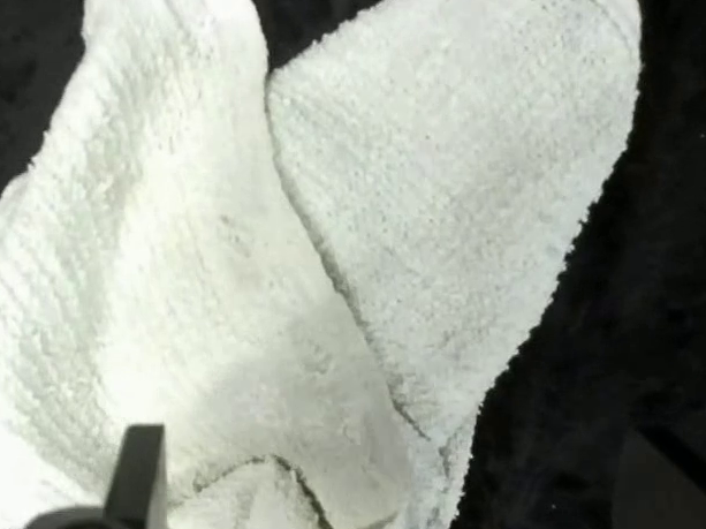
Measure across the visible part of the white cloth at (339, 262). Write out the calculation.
Actual span ≈ 13.1 cm
Edges: (42, 147), (525, 334)
Apparent span = √((525 - 42)² + (334 - 147)²) = 518 px
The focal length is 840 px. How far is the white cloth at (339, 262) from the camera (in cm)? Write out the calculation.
Depth = focal length · actual span / apparent span = 840 · 13.1 / 518 = 21.2 cm
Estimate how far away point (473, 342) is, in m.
0.219
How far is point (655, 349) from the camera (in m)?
0.234
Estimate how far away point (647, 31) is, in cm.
20.5
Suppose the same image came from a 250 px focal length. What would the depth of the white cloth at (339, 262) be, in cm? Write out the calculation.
Depth = focal length · actual span / apparent span = 250 · 13.1 / 518 = 6.3 cm
